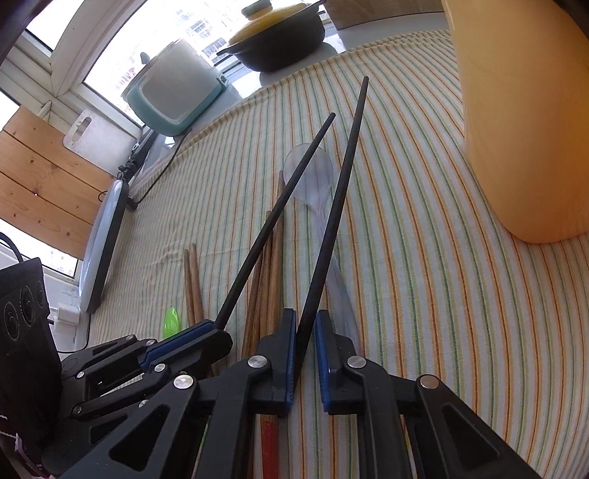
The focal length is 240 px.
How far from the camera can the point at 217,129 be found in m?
0.29

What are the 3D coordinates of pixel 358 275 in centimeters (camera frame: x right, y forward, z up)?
(3.5, 12.5, -1.9)

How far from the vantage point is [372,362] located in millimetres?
74

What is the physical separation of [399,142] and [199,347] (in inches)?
7.27

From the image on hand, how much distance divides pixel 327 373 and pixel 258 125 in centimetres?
24.4

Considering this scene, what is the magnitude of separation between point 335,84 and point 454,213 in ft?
0.60

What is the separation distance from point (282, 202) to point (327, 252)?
53 mm

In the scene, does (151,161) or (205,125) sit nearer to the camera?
(205,125)

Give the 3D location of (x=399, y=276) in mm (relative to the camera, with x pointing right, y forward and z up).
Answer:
(54, 113, -19)

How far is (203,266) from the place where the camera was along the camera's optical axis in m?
0.19

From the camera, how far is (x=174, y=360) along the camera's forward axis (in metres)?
0.11

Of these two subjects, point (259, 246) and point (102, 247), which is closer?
point (259, 246)

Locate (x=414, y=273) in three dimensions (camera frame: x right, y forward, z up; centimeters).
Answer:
(6.1, 11.0, -1.7)

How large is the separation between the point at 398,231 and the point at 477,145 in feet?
0.22

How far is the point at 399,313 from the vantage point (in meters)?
0.11

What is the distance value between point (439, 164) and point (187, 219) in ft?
0.75

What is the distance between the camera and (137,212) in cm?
32.2

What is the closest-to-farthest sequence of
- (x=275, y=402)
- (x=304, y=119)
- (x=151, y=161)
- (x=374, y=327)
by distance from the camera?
(x=275, y=402), (x=374, y=327), (x=304, y=119), (x=151, y=161)

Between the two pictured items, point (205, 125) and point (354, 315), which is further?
point (205, 125)

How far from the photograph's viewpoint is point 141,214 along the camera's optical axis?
1.021 feet

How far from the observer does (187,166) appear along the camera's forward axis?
11.19 inches

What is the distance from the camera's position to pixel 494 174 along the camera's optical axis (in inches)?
3.20

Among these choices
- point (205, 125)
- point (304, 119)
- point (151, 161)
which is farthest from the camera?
point (151, 161)
